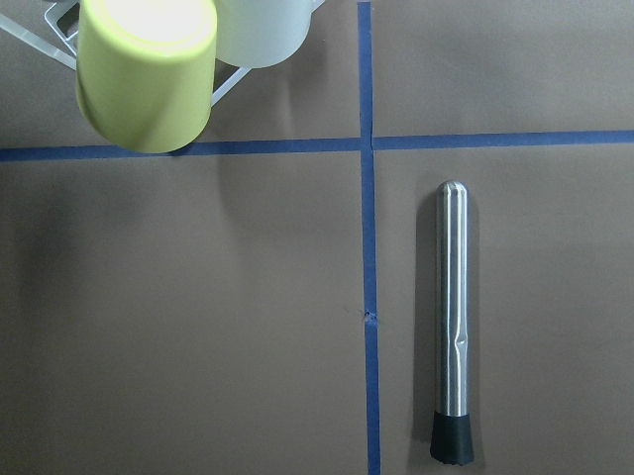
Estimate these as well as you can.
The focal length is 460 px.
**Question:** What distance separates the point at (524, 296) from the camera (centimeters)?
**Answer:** Around 35.3 cm.

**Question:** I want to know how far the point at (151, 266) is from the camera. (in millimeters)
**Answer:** Around 354 mm.

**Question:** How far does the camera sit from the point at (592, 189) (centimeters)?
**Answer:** Around 34.9 cm.

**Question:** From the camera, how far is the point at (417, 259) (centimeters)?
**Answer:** Around 35.3 cm.

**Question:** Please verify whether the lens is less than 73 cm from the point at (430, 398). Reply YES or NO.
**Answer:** YES.

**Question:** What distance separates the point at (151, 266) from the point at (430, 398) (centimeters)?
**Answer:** Around 23.9 cm.

